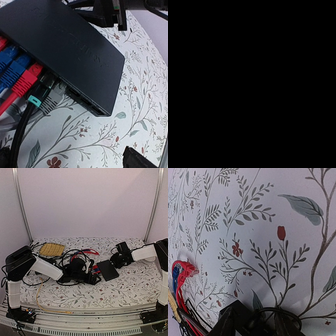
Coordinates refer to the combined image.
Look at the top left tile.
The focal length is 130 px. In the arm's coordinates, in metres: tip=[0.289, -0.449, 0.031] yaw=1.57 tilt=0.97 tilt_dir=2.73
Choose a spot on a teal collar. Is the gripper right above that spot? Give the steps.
Teal collar: pixel (34, 100)
Spot straight below the gripper: (52, 154)
Error right in the image: about -0.025 m
Error up in the image: about 0.044 m
Image right, in the arm's axes = (cos(yaw), sin(yaw)) = (cos(1.57), sin(1.57)) = (0.001, 1.000)
Image up, in the arm's axes = (-sin(yaw), cos(yaw)) = (-1.000, 0.001)
Move = error right * image right + error up * image up = -0.025 * (0.001, 1.000) + 0.044 * (-1.000, 0.001) = (-0.044, -0.025) m
Goal = tip + move = (0.289, -0.449) + (-0.044, -0.025) = (0.245, -0.474) m
Distance to move = sqrt((-0.044)^2 + (-0.025)^2) = 0.051 m
Lined up (within 0.02 m)? 0.051 >= 0.02, so no
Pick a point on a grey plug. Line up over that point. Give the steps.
Grey plug: pixel (53, 99)
Spot straight below the gripper: (52, 154)
Error right in the image: about -0.009 m
Error up in the image: about 0.049 m
Image right, in the arm's axes = (cos(yaw), sin(yaw)) = (cos(1.57), sin(1.57)) = (0.001, 1.000)
Image up, in the arm's axes = (-sin(yaw), cos(yaw)) = (-1.000, 0.001)
Move = error right * image right + error up * image up = -0.009 * (0.001, 1.000) + 0.049 * (-1.000, 0.001) = (-0.049, -0.009) m
Goal = tip + move = (0.289, -0.449) + (-0.049, -0.009) = (0.240, -0.458) m
Distance to move = sqrt((-0.049)^2 + (-0.009)^2) = 0.050 m
Lined up already (within 0.02 m)? 0.050 >= 0.02, so no
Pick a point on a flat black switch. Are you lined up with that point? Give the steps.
Flat black switch: pixel (60, 39)
Spot straight below the gripper: (52, 154)
Error right in the image: about -0.011 m (measured in the arm's xy plane; from this camera angle, the point appears right of the landing spot)
Error up in the image: about 0.106 m
Image right, in the arm's axes = (cos(yaw), sin(yaw)) = (cos(1.57), sin(1.57)) = (0.001, 1.000)
Image up, in the arm's axes = (-sin(yaw), cos(yaw)) = (-1.000, 0.001)
Move = error right * image right + error up * image up = -0.011 * (0.001, 1.000) + 0.106 * (-1.000, 0.001) = (-0.106, -0.011) m
Goal = tip + move = (0.289, -0.449) + (-0.106, -0.011) = (0.183, -0.460) m
Distance to move = sqrt((-0.106)^2 + (-0.011)^2) = 0.107 m
Lined up (within 0.02 m)? 0.107 >= 0.02, so no
